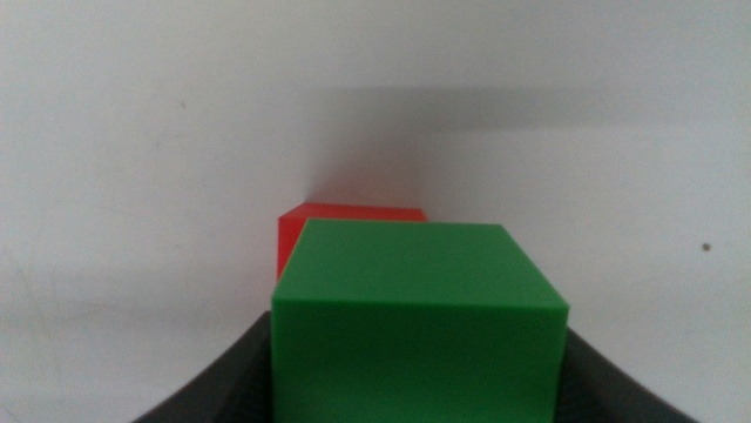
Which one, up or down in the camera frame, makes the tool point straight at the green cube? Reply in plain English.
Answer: In image space, the end effector points at the green cube after moving up.
